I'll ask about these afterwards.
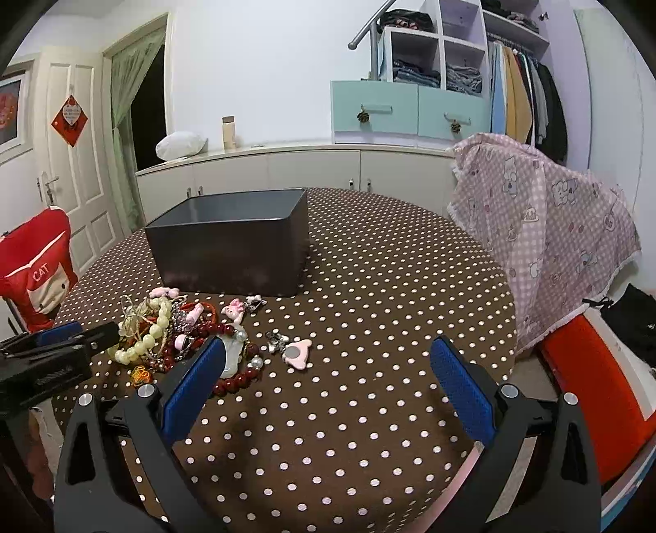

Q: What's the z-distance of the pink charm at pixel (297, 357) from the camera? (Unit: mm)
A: ~150 millimetres.
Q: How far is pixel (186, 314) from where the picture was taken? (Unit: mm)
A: ~159 millimetres.
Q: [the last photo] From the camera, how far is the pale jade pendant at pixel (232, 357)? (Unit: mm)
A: ~146 millimetres.
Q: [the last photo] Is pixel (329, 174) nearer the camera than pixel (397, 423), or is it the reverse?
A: Pixel (397, 423).
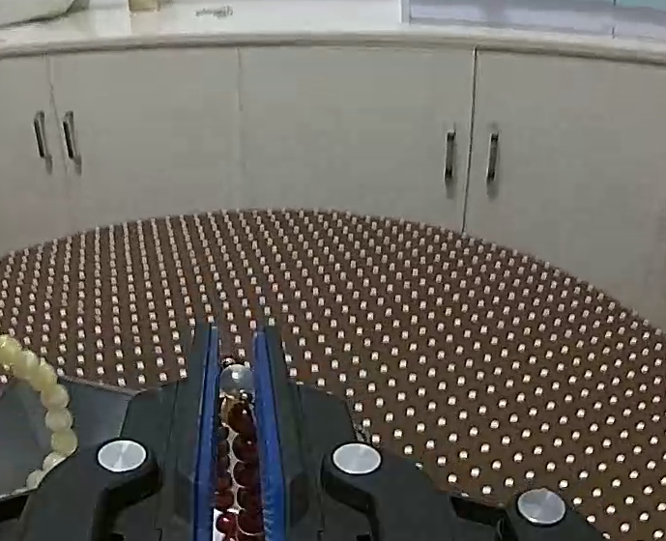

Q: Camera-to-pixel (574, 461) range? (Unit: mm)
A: ~265 millimetres.
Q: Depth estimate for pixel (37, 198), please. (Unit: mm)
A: ~1116 millimetres.
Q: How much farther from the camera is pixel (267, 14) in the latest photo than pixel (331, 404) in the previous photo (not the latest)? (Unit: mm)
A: 936 millimetres.
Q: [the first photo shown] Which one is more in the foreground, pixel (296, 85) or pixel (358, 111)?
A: Pixel (358, 111).
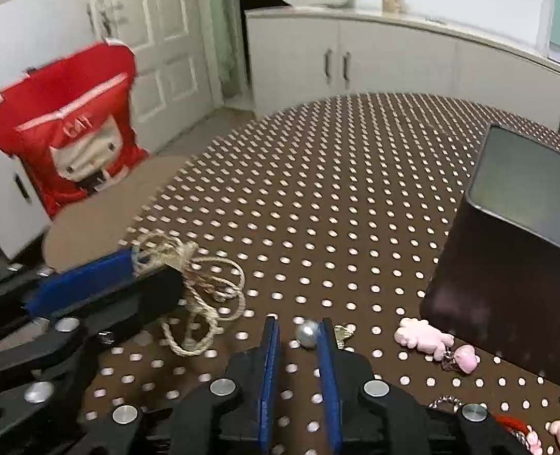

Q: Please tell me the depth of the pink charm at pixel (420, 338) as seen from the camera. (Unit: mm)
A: ~120 millimetres.
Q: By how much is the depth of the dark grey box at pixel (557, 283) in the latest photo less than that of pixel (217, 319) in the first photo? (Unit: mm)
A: 102 millimetres.
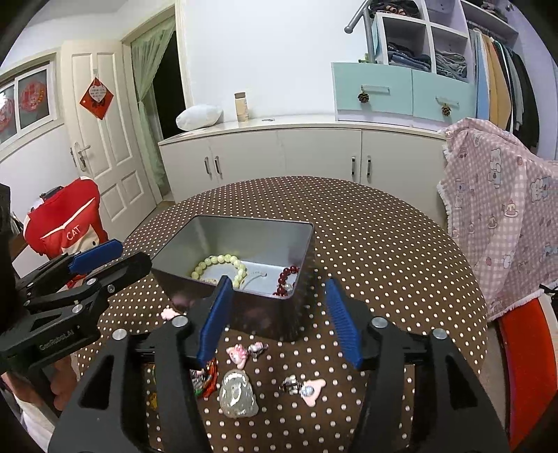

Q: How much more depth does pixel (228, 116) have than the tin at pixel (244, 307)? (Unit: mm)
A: ~1229 millimetres.
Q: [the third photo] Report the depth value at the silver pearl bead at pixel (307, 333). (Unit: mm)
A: ~128 millimetres.
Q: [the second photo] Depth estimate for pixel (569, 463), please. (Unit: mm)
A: ~265 millimetres.
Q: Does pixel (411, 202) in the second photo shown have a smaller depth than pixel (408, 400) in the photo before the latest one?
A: No.
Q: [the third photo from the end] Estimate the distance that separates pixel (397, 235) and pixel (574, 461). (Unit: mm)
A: ~236 millimetres.
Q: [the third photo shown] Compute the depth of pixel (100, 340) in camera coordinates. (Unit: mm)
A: ~82 millimetres.
